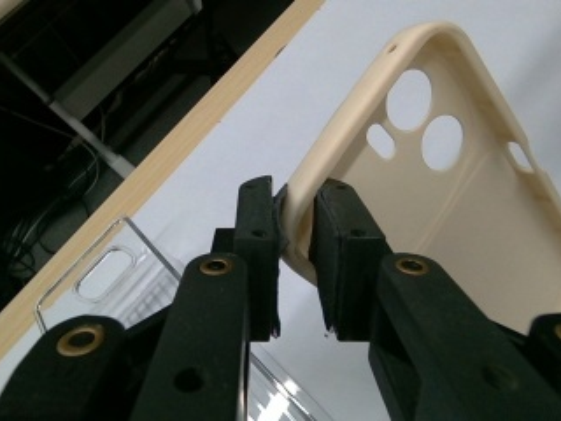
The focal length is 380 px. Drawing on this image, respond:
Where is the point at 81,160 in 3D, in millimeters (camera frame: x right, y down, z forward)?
(-951, -239, 1786)

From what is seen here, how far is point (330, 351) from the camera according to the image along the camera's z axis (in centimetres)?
25.3

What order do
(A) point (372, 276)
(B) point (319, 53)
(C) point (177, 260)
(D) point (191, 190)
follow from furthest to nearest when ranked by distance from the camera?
(B) point (319, 53) → (D) point (191, 190) → (C) point (177, 260) → (A) point (372, 276)

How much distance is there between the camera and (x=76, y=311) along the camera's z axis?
36.9 cm

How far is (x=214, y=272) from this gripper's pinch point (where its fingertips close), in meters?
0.045

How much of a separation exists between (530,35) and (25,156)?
1.668 m

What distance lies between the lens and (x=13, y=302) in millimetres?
445

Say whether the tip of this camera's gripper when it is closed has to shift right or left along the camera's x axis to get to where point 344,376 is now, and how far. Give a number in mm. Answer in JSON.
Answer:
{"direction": "right", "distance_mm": 34}

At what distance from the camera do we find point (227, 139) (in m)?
0.420

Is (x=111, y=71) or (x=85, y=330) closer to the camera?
(x=85, y=330)

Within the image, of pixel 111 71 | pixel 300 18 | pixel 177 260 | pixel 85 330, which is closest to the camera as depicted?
pixel 85 330

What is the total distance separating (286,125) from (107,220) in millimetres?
247

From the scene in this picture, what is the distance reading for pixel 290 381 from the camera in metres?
0.252

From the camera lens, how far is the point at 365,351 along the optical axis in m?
0.245

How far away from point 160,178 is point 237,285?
0.420 meters

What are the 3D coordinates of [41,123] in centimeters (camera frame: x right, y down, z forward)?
(-102.2, -37.1, 158.6)

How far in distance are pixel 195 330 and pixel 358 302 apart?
1.53 inches

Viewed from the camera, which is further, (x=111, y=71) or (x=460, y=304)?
(x=111, y=71)

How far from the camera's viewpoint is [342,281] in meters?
0.082

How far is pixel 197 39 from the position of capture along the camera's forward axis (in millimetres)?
1084

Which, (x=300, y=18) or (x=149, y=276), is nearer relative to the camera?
(x=149, y=276)

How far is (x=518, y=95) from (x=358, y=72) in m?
0.149

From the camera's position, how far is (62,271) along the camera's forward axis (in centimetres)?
43.8

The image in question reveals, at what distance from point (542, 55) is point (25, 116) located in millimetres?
1790

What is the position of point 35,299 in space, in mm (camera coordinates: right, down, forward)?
(-284, 103, 431)

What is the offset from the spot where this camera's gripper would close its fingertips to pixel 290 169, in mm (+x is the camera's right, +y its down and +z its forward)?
(3, -46, 244)

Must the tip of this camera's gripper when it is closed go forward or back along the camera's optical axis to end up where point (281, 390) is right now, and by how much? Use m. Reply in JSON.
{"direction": "forward", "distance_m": 0.137}
